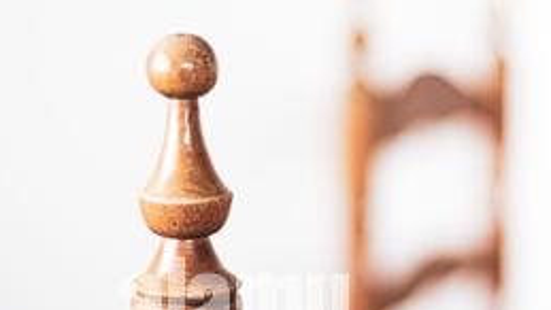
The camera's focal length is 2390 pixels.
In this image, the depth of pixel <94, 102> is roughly 43.4 inches.
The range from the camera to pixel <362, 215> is 45.4 inches.
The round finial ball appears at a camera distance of 32.5 inches.
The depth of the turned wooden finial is 33.0 inches.
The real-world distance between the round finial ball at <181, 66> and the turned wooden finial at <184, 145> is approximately 1.1 inches.
